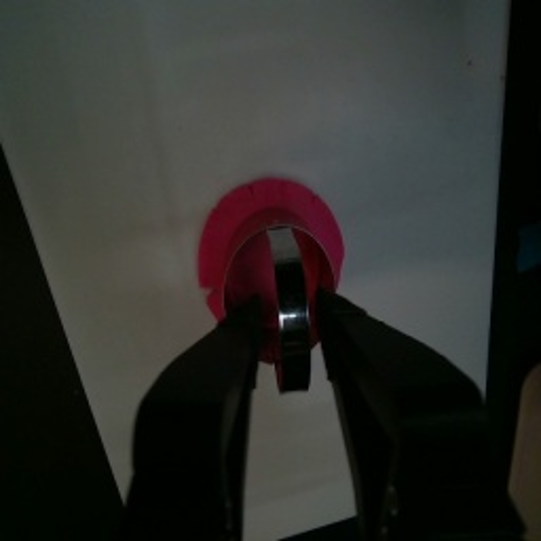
point (153, 286) depth (centimeters): 19.3
estimated depth of point (415, 208) (centimeters): 20.5
direct distance point (449, 56)–point (415, 208) (centimeters): 6.6
depth at point (271, 96) (centimeters): 17.8
point (449, 56) distance to camera (centimeters): 18.6
point (119, 461) distance from point (252, 115) (centimeters): 18.7
farther item, point (252, 115) vs point (119, 461): point (119, 461)
